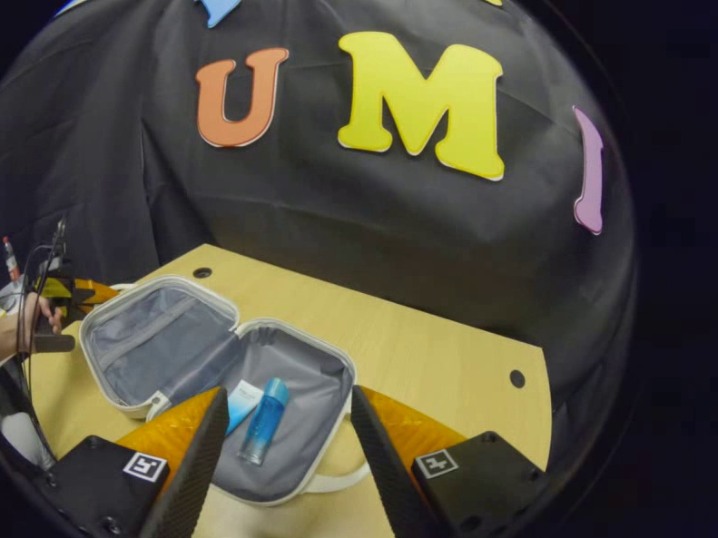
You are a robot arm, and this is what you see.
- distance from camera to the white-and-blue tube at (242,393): 36.4 centimeters.
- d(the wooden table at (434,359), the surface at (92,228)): 94.1 centimeters.
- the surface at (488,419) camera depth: 43.2 centimeters.
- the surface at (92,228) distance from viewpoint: 56.9 centimeters.
